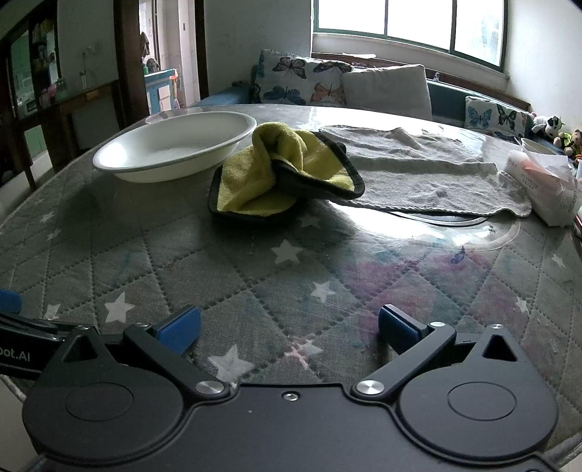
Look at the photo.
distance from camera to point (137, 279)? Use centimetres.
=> 17.9
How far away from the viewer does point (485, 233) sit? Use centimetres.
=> 22.4
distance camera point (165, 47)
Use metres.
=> 3.043
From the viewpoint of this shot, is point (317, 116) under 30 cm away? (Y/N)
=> N.
